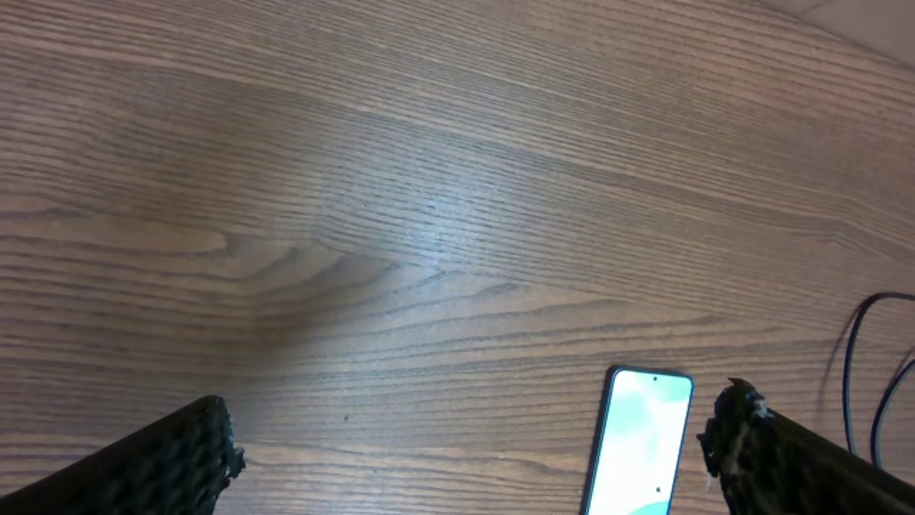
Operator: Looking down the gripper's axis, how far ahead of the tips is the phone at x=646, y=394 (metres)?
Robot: 0.201
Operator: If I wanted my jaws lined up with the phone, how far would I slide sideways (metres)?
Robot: 0.144 to the right
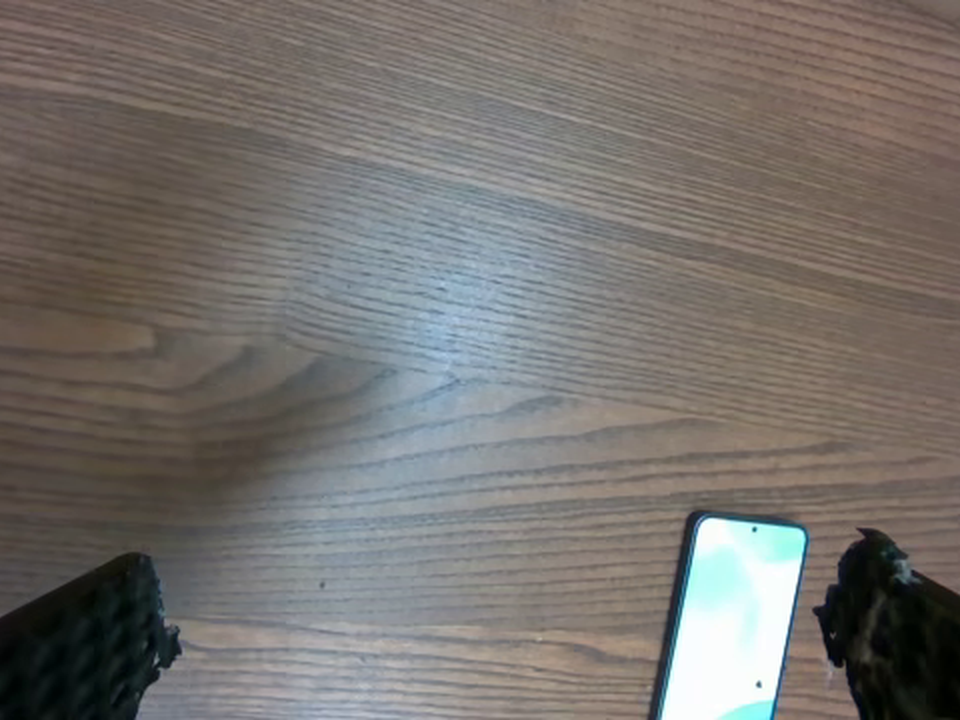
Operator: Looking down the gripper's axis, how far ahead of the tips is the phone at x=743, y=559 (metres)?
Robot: 0.200
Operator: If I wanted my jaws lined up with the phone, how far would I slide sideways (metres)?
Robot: 0.144 to the right
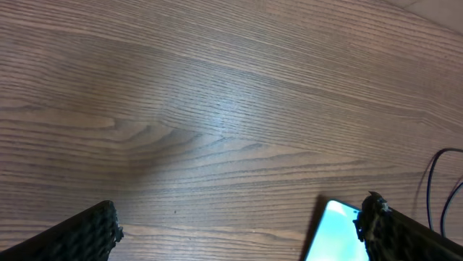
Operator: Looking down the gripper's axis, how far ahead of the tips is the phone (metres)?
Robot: 0.176
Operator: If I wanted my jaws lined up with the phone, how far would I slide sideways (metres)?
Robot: 0.162 to the right
